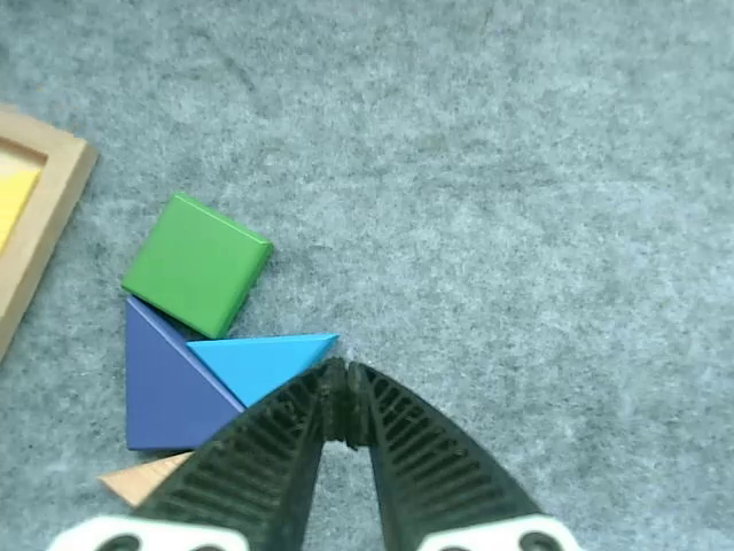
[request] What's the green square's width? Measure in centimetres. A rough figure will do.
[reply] 4 cm.
